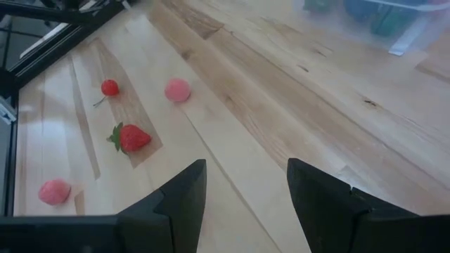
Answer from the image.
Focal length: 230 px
Laterally, the strawberry near (130, 138) lies away from the gripper tips by 12.4 centimeters left.
